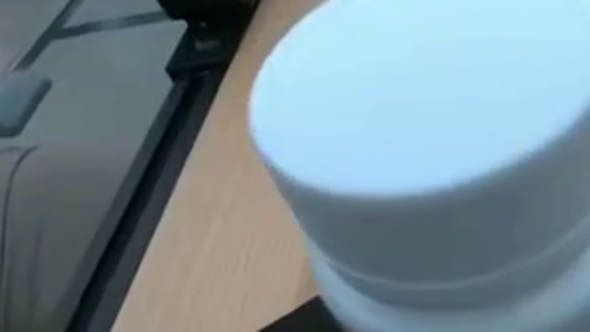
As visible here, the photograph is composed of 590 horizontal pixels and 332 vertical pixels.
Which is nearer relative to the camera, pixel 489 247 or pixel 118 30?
pixel 489 247

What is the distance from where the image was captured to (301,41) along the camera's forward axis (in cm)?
6.9

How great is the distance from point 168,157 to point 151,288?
47mm

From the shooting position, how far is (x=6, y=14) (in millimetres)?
2669

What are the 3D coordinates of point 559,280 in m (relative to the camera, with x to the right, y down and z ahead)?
(0.026, 0.011, 0.059)

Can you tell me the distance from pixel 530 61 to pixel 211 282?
11.3 cm

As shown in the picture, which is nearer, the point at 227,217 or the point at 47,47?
the point at 227,217

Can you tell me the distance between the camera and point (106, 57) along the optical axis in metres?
2.144

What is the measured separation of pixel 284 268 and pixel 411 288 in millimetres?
89

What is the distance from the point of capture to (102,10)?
2.406 meters

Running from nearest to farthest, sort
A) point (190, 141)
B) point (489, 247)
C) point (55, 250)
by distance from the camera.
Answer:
1. point (489, 247)
2. point (190, 141)
3. point (55, 250)

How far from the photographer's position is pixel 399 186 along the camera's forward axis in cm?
5.1

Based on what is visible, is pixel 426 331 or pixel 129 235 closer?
pixel 426 331

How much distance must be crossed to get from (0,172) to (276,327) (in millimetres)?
655

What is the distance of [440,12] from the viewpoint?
63 mm

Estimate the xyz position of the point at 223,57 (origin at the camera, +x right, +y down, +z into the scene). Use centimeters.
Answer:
(-2.2, -3.5, 21.6)

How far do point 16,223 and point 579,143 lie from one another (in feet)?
2.154

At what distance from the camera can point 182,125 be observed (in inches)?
8.00

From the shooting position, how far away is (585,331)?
6.3 centimetres

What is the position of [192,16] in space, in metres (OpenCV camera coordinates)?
(-0.033, -0.050, 0.227)

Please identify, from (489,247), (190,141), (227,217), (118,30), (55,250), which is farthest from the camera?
(118,30)

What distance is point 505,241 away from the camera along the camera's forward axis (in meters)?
0.053
